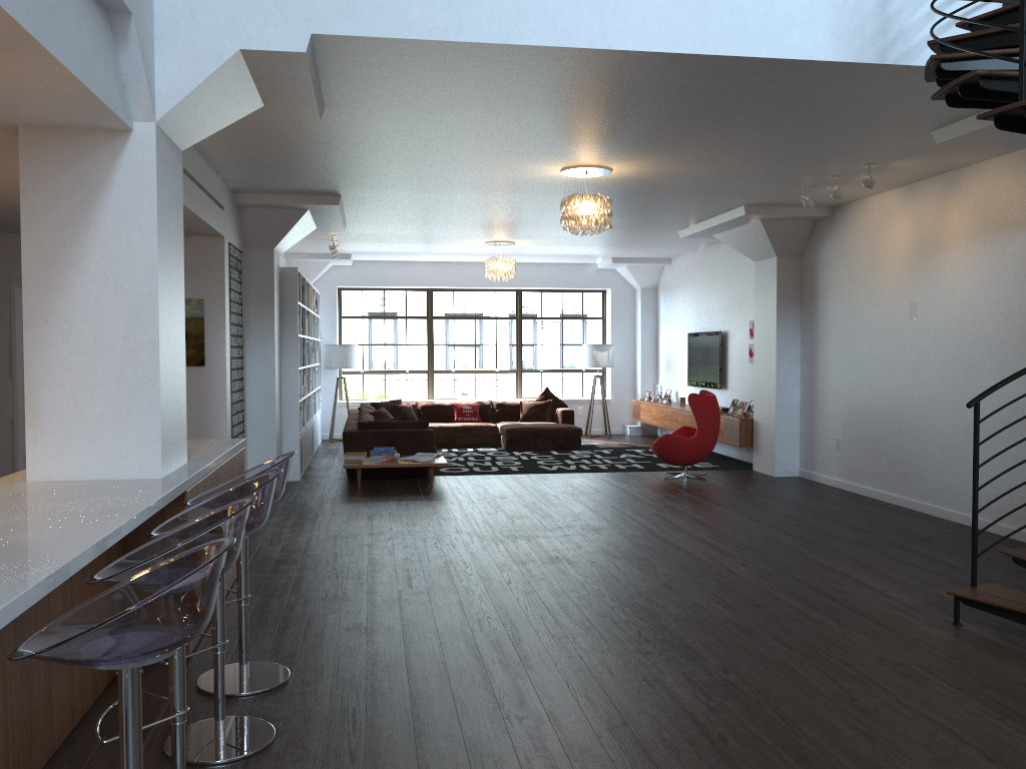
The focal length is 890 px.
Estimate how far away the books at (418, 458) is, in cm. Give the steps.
Endpoints: (399, 458), (435, 457)
Physical size ≈ 40.1 cm
Size in pixels = √((435 − 399)² + (458 − 457)²) = 36 px
Depth = focal length × physical size / size in pixels = 890 × 40.1 / 36 = 991.4 cm
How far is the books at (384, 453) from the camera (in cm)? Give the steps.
Endpoints: (370, 454), (401, 455)
Physical size ≈ 35.5 cm
Size in pixels = √((401 − 370)² + (455 − 454)²) = 31 px
Depth = focal length × physical size / size in pixels = 890 × 35.5 / 31 = 1019.2 cm
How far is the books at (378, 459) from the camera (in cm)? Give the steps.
Endpoints: (362, 460), (397, 459)
Physical size ≈ 38.0 cm
Size in pixels = √((397 − 362)² + (460 − 459)²) = 35 px
Depth = focal length × physical size / size in pixels = 890 × 38.0 / 35 = 966.3 cm
